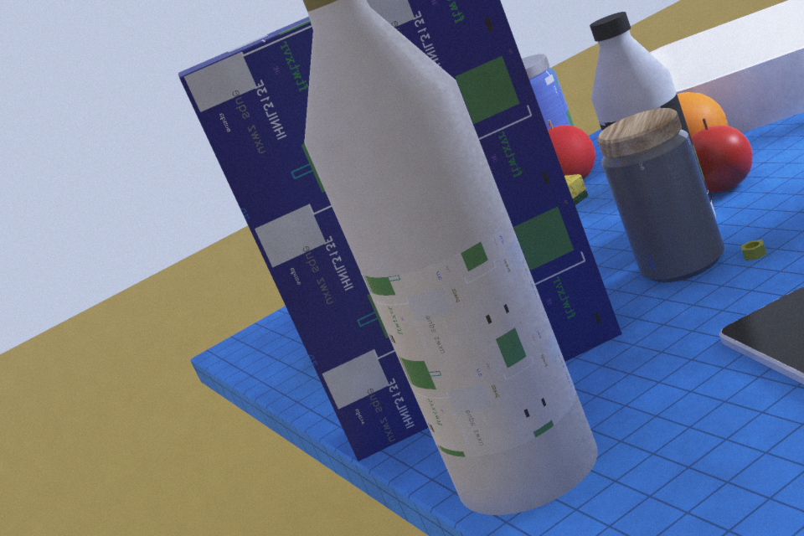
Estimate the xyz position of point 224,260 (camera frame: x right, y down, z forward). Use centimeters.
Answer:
(-82.9, -3.7, 498.6)

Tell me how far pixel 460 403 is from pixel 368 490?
18.6 cm

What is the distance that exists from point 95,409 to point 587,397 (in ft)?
10.61

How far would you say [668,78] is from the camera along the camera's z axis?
2.800 ft

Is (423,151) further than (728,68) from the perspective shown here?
No

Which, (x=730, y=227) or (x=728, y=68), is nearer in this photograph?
(x=730, y=227)

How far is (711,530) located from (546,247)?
25.9cm

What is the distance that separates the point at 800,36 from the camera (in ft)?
4.17

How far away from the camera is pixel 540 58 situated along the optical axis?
1.18m

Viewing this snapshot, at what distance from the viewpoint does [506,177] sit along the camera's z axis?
71.6cm

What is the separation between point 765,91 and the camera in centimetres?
105.9

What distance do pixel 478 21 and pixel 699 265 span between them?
0.841 feet

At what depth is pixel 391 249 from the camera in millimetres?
557

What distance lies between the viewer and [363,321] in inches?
28.21

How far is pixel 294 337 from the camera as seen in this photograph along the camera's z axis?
1037mm

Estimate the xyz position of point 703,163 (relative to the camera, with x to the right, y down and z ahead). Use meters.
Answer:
(0.259, -0.090, 0.920)

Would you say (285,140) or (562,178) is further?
(562,178)

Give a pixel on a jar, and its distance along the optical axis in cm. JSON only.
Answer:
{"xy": [661, 195], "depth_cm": 77.8}
